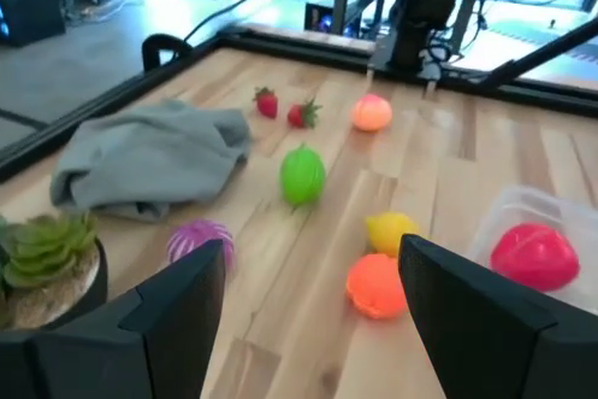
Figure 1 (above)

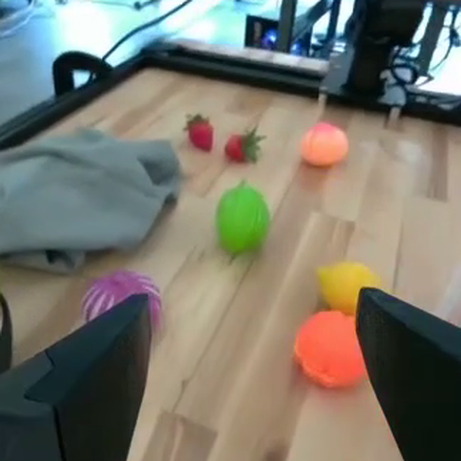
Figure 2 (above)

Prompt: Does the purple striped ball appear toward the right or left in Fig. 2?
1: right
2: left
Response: 2

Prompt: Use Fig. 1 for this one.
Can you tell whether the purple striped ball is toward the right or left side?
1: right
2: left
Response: 2

